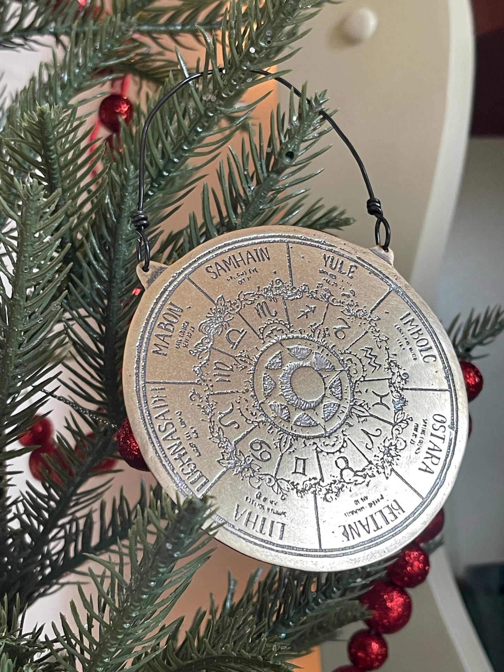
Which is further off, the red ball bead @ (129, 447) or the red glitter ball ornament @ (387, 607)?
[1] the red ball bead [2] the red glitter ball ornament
2

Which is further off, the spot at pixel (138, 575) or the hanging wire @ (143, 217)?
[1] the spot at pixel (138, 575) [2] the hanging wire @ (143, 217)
2

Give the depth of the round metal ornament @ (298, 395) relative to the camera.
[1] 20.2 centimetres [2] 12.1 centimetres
1

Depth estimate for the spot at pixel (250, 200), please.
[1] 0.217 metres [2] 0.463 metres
1

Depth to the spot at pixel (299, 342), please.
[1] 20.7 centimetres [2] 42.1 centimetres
1

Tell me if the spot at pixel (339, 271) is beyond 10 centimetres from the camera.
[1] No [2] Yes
2

